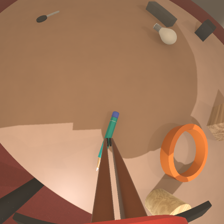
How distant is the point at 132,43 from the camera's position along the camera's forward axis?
0.703 feet

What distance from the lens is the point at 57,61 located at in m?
0.181

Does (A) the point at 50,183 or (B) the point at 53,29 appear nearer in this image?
(A) the point at 50,183

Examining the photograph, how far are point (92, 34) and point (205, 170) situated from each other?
356mm

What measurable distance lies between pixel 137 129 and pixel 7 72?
25.0 cm

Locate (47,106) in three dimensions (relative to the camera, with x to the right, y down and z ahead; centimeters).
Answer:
(-9.4, -0.8, 16.3)

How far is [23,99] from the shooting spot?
0.159m

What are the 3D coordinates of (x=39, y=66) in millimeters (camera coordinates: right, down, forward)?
(-121, -78, 175)

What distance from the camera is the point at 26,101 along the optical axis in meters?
0.159

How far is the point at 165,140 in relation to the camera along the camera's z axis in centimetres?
17.7

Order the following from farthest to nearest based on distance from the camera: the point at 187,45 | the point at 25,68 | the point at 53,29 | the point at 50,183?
the point at 187,45
the point at 53,29
the point at 25,68
the point at 50,183

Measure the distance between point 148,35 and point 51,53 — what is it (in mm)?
203

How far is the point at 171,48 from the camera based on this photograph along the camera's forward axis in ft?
0.760

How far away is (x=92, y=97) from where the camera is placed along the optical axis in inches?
6.97

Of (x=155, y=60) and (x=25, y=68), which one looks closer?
(x=25, y=68)

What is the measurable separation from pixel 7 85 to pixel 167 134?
285 millimetres

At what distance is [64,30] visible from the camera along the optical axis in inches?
7.83
